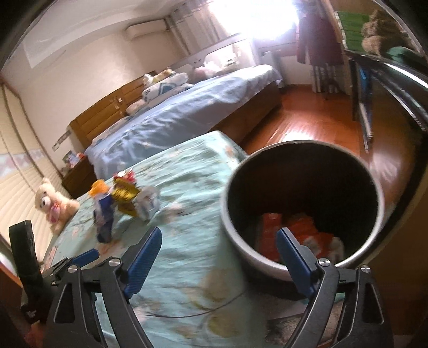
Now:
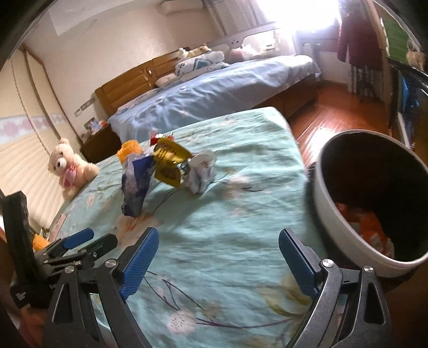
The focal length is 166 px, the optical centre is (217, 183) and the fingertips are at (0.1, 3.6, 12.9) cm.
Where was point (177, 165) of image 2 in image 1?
[131, 199]
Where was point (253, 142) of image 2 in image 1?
[190, 171]
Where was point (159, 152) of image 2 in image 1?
[116, 191]
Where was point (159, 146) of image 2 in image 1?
[116, 186]
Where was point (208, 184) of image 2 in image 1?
[154, 212]
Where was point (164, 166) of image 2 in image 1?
[121, 202]
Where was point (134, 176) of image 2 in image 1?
[101, 211]
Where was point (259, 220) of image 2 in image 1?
[186, 237]
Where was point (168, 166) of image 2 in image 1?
[124, 202]
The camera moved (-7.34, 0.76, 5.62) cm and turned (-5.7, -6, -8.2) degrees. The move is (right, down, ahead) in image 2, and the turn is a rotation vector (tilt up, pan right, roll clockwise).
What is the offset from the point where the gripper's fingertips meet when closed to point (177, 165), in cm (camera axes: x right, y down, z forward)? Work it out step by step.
Match in image 1: (131, 199)
Lens distortion: too large to triangulate
Depth ~ 23.1 cm
Right of the camera ~ -5.7 cm
Down from the camera ~ -2.7 cm
Offset = (right, down, depth) - fingertips = (-5.7, -2.7, 23.1) - (0.1, 3.6, 12.9) = (-5.8, -6.3, 10.2) cm
Between the fingers? no
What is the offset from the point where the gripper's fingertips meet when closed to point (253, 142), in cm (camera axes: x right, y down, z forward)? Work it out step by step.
Match in image 1: (190, 171)
Lens distortion: small
Without the rotation = (190, 171) rotated by (5.7, 6, 8.2) degrees = (210, 152)
Shift in x = 210 - 253 = -43 px
Pixels from centre = 210 - 217 = -7 px
Depth = (focal length * move right - pixels from centre * move ahead) / shift = (166 * (-7.34) - (-7) * 5.62) / (-43) = (-1218.44 - (-39.34)) / (-43) = -1179.1 / (-43) = 27.4 cm
Right of the camera ~ 6.2 cm
Down from the camera ~ -7.1 cm
Offset = (right, down, depth) - fingertips = (6.2, -7.1, 27.4) - (0.1, 3.6, 12.9) = (6.1, -10.7, 14.5) cm
Between the fingers? no
